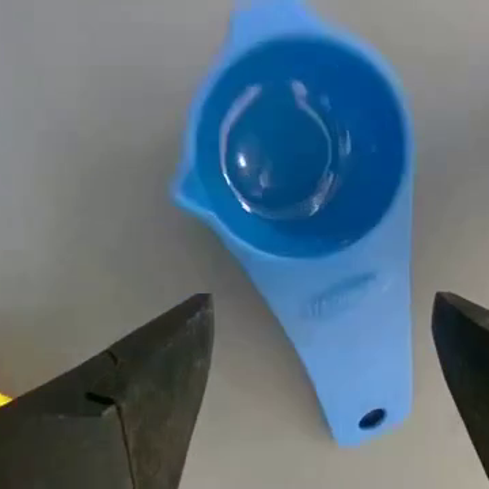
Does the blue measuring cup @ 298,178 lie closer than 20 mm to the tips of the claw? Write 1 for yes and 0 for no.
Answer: 0
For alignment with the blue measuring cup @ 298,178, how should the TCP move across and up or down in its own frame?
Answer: left: 9 mm, up: 28 mm
